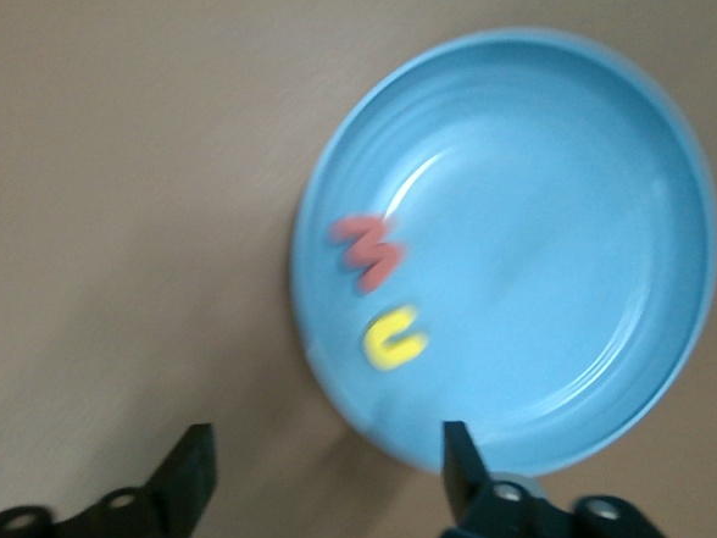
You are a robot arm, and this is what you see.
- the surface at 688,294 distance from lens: 226mm
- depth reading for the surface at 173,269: 209mm
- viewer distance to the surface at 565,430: 231mm
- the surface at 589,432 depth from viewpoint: 229mm
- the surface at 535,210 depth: 227mm
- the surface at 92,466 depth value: 213mm
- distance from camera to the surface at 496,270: 228mm
